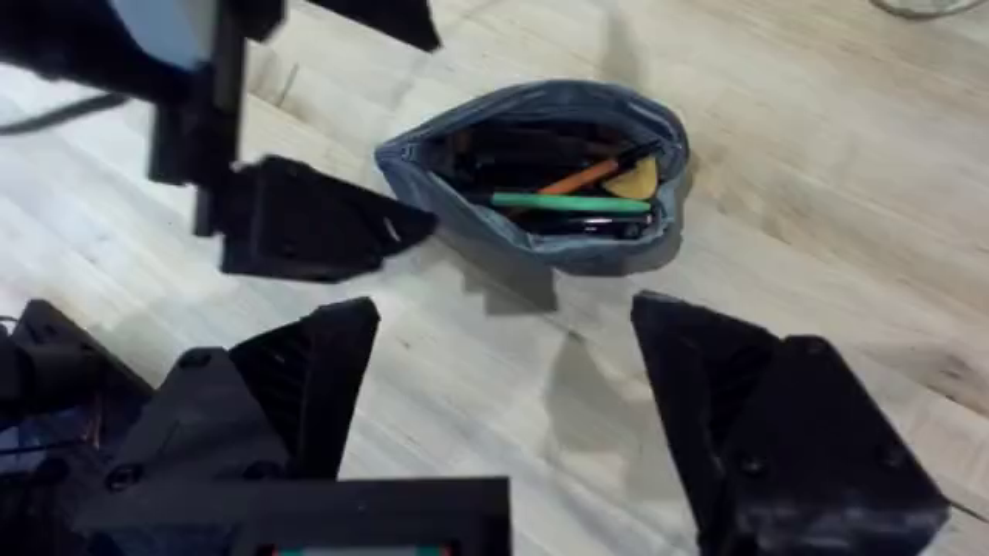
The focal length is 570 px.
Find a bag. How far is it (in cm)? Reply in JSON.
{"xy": [612, 107], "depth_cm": 37.1}
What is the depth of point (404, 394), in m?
0.466
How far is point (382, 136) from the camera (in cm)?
50.1
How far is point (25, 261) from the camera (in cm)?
59.8
